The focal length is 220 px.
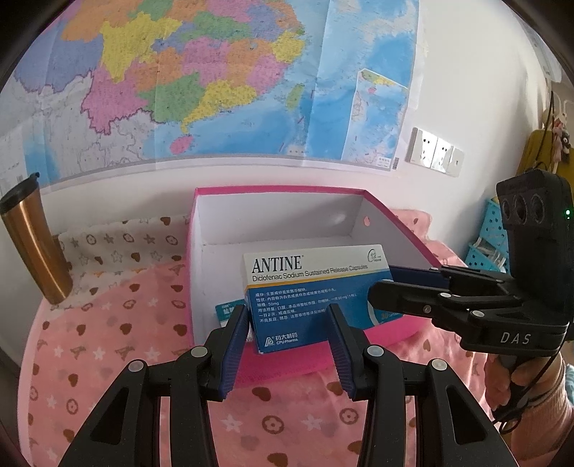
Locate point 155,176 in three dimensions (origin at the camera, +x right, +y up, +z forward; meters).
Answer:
(-0.210, 0.121, 0.289)

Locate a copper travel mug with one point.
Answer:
(34,240)

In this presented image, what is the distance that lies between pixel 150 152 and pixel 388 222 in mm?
392

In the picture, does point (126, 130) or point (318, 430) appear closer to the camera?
point (318, 430)

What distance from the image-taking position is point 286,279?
0.128 m

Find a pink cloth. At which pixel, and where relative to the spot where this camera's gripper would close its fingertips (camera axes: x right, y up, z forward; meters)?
(107, 341), offset (-0.227, -0.077, 0.062)

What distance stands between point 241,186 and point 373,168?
0.272 meters

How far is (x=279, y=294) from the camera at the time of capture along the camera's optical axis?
12.4 centimetres

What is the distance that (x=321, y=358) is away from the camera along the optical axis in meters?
0.194

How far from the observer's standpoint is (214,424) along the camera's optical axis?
0.518ft

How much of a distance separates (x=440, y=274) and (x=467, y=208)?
0.720 metres

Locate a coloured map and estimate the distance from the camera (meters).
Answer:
(201, 79), 0.223 meters

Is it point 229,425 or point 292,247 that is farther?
point 292,247

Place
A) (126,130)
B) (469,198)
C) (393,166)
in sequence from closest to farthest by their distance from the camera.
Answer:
(126,130), (393,166), (469,198)

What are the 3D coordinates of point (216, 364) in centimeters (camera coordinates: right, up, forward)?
(-2.7, -4.2, 7.3)

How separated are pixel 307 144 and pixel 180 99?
218 millimetres

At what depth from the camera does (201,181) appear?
1.062 feet

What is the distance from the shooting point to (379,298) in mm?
128

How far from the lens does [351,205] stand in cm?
38.7

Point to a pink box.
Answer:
(340, 218)

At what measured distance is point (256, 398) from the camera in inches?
7.45
